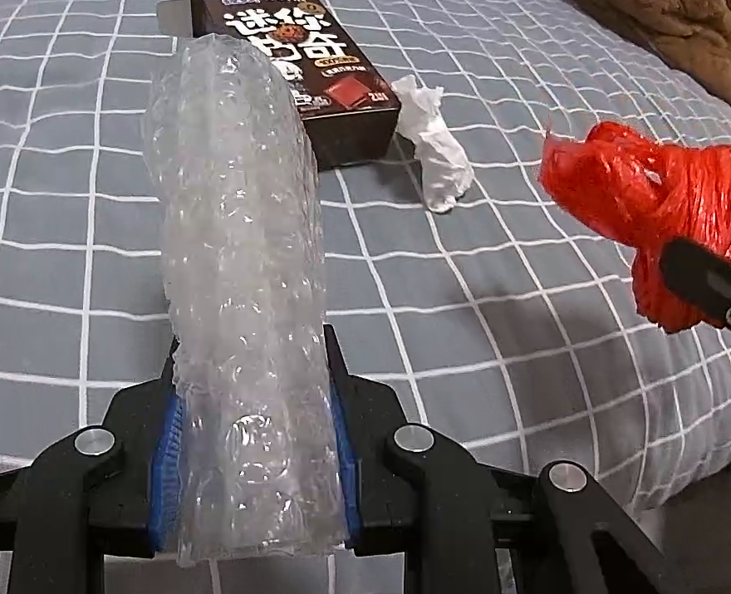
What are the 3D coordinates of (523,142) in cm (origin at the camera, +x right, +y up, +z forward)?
(12.8, 11.5, 37.6)

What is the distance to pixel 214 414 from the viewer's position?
83 mm

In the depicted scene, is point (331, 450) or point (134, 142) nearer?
point (331, 450)

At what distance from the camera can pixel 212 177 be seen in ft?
0.343

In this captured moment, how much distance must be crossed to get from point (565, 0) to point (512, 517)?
83.9 centimetres

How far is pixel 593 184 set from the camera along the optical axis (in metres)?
0.176

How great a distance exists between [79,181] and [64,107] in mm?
72

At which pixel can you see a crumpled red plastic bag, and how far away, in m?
[664,188], 0.160 m

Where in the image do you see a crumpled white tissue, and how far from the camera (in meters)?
(435, 150), 0.276 meters

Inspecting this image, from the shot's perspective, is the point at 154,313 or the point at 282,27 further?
the point at 282,27

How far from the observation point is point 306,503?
7.5 cm

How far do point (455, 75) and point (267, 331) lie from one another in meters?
0.385

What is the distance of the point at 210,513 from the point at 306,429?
0.071ft

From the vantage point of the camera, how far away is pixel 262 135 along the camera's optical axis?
0.113 m

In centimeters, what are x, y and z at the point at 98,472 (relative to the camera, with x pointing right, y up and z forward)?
(-3.8, -2.8, 6.7)

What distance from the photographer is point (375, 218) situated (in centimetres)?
29.0

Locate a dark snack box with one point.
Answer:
[298,80]

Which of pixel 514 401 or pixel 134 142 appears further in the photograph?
pixel 134 142

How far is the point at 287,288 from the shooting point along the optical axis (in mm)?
98

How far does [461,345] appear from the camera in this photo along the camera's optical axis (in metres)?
0.252
